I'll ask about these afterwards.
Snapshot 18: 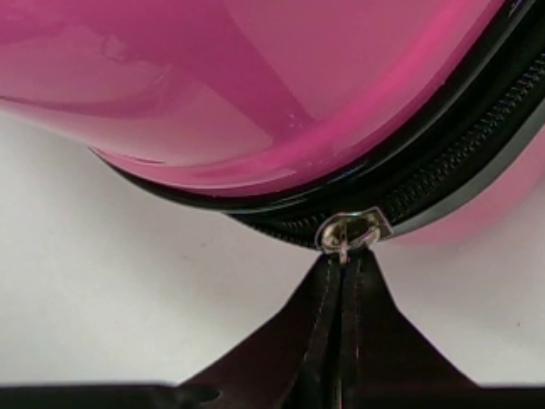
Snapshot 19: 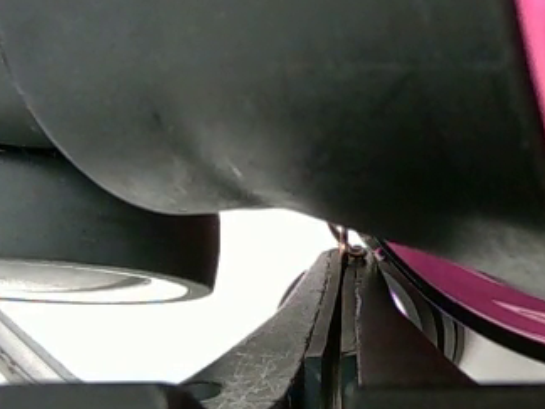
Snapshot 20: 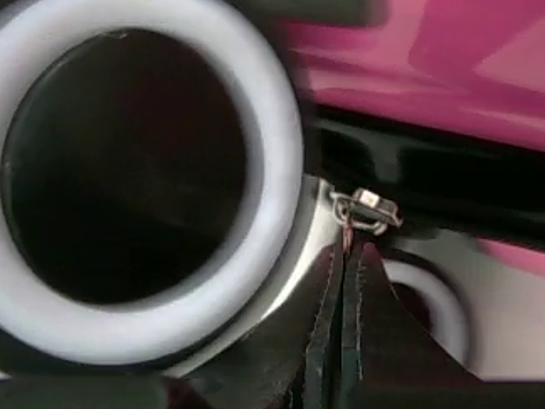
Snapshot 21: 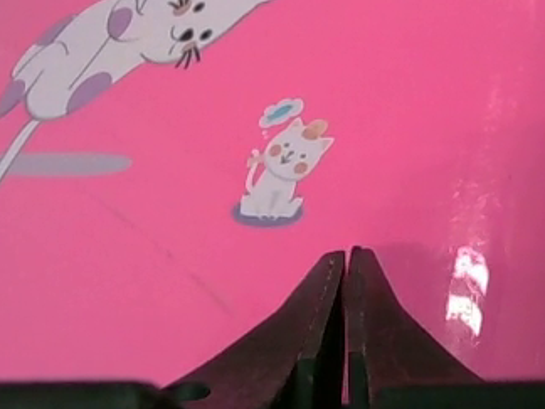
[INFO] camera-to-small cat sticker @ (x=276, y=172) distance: 0.198 m.
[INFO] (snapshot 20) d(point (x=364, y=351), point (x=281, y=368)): 0.011 m.
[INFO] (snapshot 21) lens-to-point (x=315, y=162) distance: 0.192 m.
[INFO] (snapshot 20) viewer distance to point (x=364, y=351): 0.088 m.
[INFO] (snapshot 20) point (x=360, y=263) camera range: 0.131 m.
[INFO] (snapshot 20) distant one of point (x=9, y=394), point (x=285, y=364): Point (x=285, y=364).
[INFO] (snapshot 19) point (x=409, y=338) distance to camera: 0.091 m.
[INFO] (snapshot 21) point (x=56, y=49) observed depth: 0.314 m.
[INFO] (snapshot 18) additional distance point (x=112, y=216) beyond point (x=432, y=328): 0.087 m.
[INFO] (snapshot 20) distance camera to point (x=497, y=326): 0.228 m.
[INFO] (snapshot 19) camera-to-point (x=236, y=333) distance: 0.289 m.
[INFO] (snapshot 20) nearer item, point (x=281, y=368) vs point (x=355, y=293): Point (x=281, y=368).
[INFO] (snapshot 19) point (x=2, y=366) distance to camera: 0.351 m.
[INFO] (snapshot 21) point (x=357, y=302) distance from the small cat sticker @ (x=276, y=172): 0.095 m.
